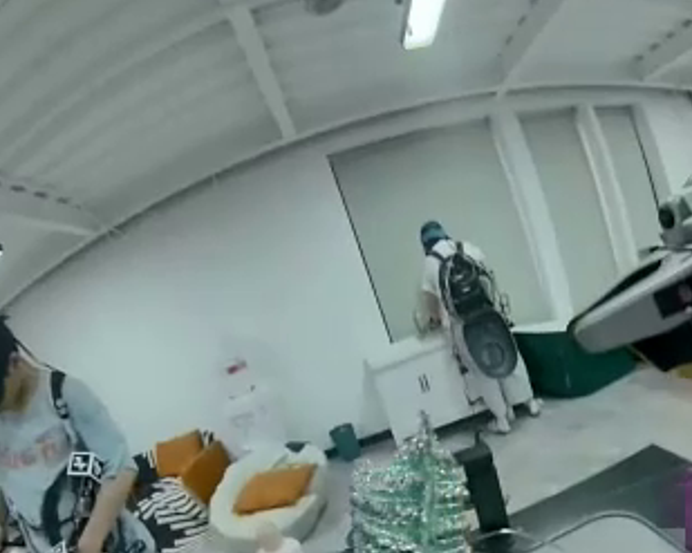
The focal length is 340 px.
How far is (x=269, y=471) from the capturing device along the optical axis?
83.92 inches

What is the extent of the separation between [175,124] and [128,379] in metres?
2.226

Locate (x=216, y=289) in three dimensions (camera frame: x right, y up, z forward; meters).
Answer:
(-1.137, -0.083, 2.982)

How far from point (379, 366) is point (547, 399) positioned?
4.924 ft

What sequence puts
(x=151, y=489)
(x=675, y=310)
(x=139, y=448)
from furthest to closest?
(x=139, y=448)
(x=151, y=489)
(x=675, y=310)

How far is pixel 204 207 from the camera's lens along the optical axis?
3066mm

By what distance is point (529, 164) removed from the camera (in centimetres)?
302.8

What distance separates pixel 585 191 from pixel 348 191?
7.818ft

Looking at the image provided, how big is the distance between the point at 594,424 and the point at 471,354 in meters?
1.028

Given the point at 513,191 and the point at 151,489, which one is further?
the point at 513,191

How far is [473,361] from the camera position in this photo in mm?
2203

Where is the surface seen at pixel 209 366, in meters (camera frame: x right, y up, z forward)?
(-1.238, -0.744, 2.900)

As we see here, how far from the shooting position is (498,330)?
7.256 ft

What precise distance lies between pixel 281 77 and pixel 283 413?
8.633 feet

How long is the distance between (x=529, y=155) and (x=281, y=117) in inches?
86.96

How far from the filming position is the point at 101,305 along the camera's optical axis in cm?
298.9

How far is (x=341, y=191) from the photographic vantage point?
3.143 metres

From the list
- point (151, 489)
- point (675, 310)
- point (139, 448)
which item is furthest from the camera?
point (139, 448)

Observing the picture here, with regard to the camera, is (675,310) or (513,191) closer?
(675,310)

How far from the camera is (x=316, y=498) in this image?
181.5cm

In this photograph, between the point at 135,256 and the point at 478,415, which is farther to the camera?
the point at 135,256

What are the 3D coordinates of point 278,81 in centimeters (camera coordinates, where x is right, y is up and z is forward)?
(-48.5, 139.5, 242.4)

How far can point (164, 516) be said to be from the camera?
208.3 cm
